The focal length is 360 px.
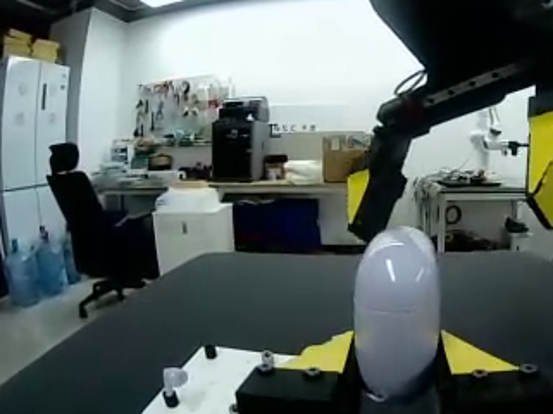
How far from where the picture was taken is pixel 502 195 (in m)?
1.86

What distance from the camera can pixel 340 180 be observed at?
2485 millimetres

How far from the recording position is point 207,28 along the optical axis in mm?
3354

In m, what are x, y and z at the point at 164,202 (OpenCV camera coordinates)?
(-0.735, -0.023, 2.285)

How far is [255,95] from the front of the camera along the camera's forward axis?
3.24 meters

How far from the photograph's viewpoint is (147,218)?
2.44 meters

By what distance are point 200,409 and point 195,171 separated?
3.16m

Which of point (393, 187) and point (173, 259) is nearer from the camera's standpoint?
point (393, 187)

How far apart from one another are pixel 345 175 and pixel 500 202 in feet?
4.92

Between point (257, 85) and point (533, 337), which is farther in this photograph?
point (257, 85)

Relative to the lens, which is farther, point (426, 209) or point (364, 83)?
point (364, 83)

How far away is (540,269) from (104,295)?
2.74 meters

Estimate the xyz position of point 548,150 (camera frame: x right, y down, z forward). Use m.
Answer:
(0.087, -0.019, 0.093)

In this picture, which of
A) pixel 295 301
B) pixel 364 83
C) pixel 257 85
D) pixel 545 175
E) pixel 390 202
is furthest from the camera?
pixel 257 85

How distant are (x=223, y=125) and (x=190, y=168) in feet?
2.62

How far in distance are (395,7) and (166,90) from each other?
369.8 cm

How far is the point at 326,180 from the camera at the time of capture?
2.50 m

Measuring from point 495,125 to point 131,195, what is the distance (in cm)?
342.4

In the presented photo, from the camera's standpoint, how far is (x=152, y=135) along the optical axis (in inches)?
140.93

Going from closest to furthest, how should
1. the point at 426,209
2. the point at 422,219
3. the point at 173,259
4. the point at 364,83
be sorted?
the point at 173,259 → the point at 426,209 → the point at 422,219 → the point at 364,83

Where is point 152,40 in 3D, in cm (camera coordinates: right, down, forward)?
(-149.0, -172.6, 355.7)

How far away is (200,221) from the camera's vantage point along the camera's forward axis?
222.4 cm

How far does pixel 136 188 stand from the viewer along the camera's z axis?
2.92 metres
